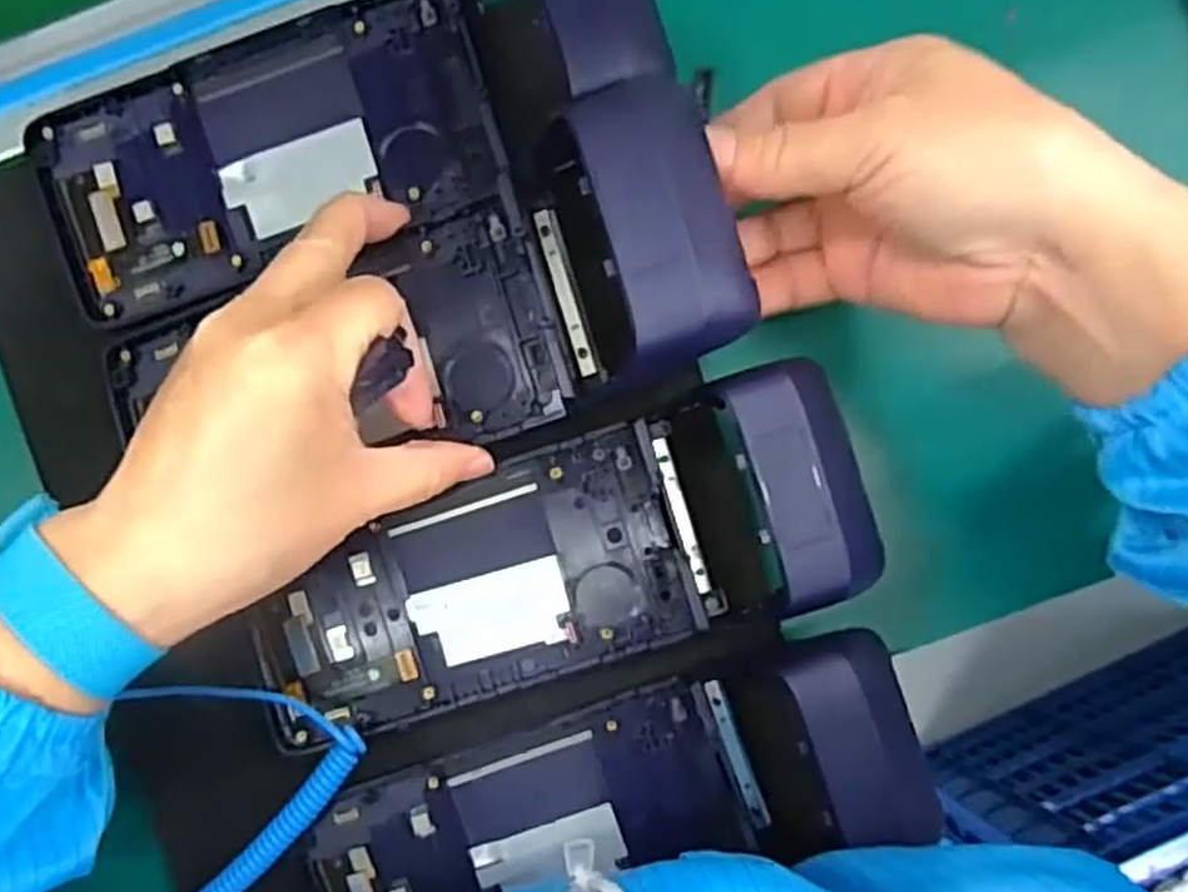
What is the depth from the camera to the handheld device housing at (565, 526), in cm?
31.8
